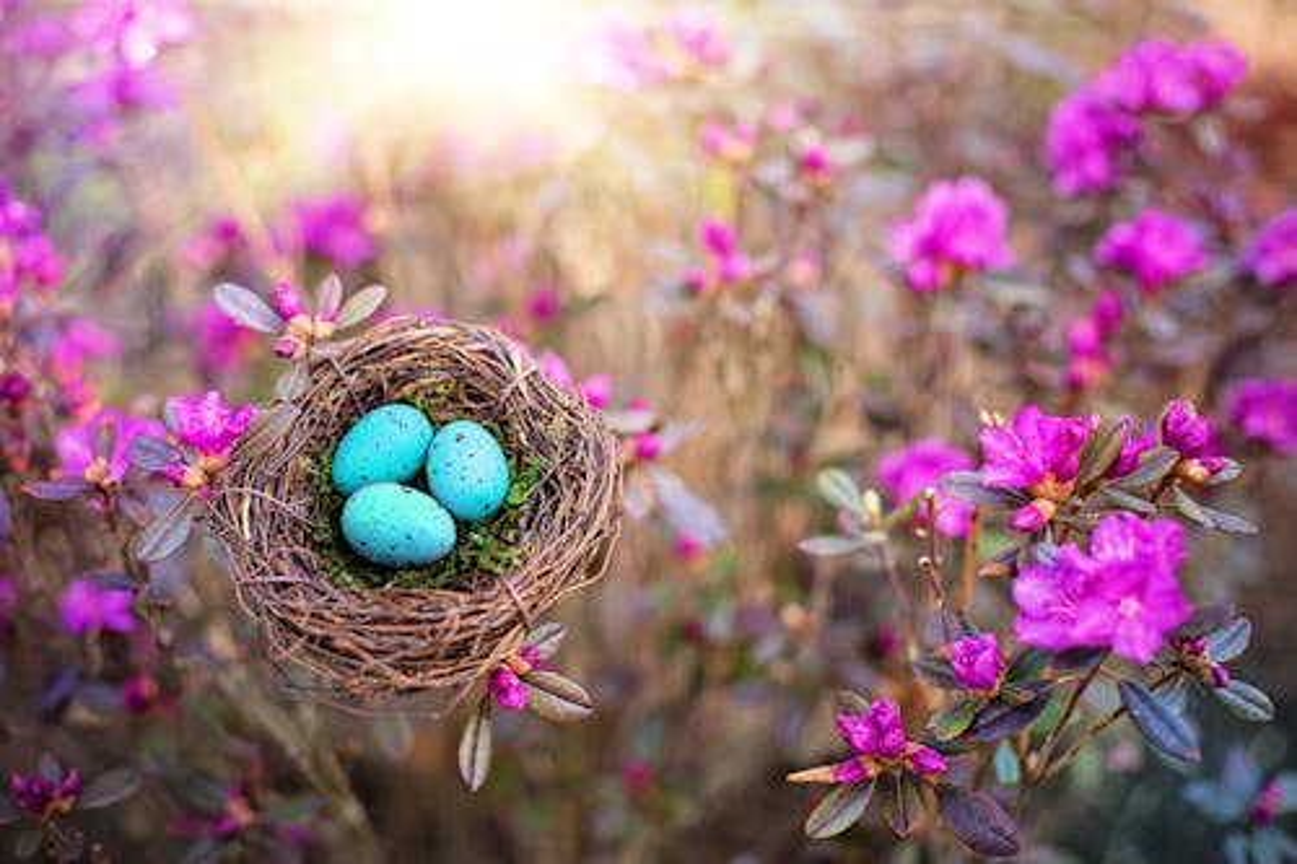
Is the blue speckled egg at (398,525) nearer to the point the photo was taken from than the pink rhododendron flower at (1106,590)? No
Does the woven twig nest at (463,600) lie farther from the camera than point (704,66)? No
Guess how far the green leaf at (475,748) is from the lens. About 0.396 metres
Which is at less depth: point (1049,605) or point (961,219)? Point (1049,605)
